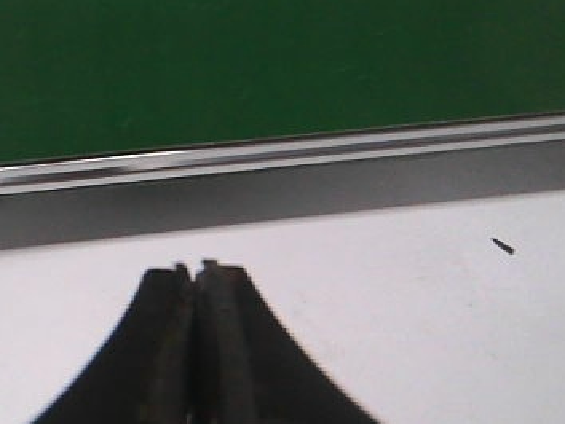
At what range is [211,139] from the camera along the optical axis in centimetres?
36.1

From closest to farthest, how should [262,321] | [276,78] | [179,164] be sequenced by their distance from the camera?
1. [262,321]
2. [179,164]
3. [276,78]

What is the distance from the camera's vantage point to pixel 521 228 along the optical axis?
446 mm

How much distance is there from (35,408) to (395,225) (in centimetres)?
20.6

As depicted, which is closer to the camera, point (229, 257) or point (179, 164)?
point (179, 164)

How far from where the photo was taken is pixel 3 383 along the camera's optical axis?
353mm

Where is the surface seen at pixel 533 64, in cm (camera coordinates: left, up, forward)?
(-12.9, 7.7, 41.8)

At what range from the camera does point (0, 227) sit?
39.5cm

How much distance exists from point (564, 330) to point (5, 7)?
327mm

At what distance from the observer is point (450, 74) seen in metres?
0.41

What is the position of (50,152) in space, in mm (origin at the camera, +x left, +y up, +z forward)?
(104, 26, 343)

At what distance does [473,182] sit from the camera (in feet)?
1.50

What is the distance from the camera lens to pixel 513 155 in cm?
47.4

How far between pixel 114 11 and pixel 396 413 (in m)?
0.24

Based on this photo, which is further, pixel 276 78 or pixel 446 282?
pixel 446 282

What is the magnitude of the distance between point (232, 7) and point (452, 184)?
159 mm

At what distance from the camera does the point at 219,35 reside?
400 mm

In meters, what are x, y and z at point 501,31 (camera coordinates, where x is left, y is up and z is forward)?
(-0.117, 0.097, 0.429)

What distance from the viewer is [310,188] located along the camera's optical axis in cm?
44.0

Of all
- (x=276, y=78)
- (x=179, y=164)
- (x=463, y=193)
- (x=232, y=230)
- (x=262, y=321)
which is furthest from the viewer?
(x=463, y=193)

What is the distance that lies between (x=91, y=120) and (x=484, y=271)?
217 millimetres

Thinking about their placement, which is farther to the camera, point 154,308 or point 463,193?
point 463,193
